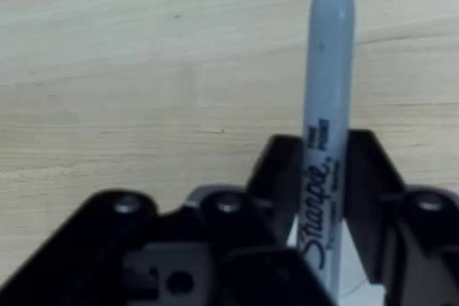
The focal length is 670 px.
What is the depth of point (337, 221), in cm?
16.4
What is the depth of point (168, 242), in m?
0.113
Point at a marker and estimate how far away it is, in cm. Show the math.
Location: (332, 5)
Opposite edges: (302, 135), (346, 138)
Span in pixels = √((346 − 302)² + (138 − 135)²) = 44 px
True span ≈ 1.1 cm
Depth = focal length × true span ÷ span in pixels = 670 × 1.1 ÷ 44 = 16.8 cm
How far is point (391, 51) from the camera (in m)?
0.306
